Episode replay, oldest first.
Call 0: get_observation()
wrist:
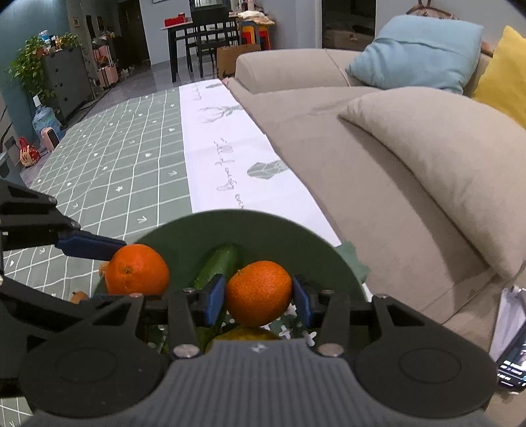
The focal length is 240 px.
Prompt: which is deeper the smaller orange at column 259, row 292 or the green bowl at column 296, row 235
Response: green bowl

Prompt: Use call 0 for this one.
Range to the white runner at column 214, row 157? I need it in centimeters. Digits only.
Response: 40.6

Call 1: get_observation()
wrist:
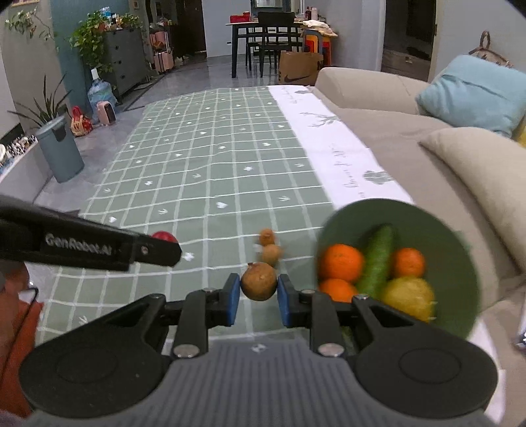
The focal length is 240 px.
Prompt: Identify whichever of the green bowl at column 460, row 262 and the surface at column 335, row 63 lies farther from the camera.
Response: surface at column 335, row 63

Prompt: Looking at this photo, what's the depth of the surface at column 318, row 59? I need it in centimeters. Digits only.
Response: 208.1

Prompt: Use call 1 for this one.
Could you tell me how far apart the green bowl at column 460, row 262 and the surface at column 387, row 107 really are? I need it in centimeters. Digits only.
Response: 76.2

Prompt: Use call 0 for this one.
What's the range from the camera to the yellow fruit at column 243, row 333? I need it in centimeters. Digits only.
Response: 14.6

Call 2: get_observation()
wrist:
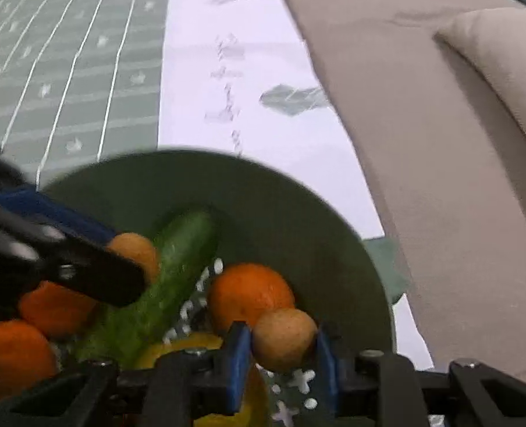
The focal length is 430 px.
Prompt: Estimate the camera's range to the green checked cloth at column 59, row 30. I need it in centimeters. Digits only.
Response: 48.2

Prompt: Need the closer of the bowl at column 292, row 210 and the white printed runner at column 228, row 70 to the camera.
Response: bowl

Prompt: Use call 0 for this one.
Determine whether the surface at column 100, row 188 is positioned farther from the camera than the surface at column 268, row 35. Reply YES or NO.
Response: NO.

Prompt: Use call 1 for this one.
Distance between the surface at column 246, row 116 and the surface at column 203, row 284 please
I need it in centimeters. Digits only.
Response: 52.8

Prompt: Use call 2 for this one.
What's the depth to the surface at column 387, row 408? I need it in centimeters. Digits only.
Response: 7.0

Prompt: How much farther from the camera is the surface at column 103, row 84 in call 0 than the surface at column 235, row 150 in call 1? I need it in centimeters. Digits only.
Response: 257.0

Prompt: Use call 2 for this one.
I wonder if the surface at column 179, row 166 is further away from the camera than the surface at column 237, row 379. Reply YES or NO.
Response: YES.

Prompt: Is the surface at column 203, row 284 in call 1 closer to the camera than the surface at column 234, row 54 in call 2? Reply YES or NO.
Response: YES.

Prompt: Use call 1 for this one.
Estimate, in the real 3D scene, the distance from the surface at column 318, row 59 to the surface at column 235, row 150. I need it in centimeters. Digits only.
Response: 228.6

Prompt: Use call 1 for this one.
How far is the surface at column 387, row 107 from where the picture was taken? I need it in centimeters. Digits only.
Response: 75.9

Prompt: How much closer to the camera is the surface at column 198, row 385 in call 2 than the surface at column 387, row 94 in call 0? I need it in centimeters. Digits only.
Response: 30.1

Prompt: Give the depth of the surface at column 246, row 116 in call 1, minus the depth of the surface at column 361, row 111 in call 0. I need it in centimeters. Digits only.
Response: 25.4

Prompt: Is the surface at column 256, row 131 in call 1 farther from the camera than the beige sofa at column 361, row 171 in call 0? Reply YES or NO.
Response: YES.

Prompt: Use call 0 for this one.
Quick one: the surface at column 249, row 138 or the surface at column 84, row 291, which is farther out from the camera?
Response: surface at column 249, row 138

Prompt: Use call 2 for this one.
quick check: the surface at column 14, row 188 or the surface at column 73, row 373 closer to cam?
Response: surface at column 73, row 373

